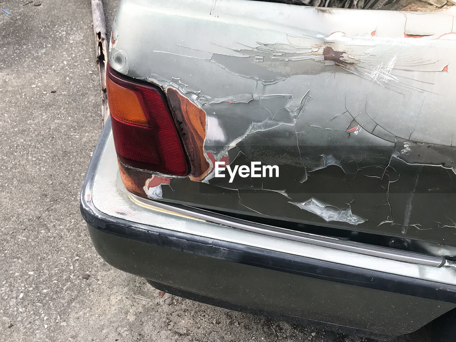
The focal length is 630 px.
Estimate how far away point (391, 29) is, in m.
1.20
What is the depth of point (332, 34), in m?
1.19
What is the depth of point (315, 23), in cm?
119.9
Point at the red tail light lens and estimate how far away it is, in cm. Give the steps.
Position in the image: (143, 127)
Opposite edges: (107, 65), (174, 175)
Apparent span = sqrt((174 - 107)**2 + (175 - 65)**2) = 129 px
Physical span ~ 25.6 cm
Depth = focal length * physical span / apparent span = 630 * 25.6 / 129 = 125.0 cm
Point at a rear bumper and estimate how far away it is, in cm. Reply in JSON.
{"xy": [268, 263], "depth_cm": 134.8}
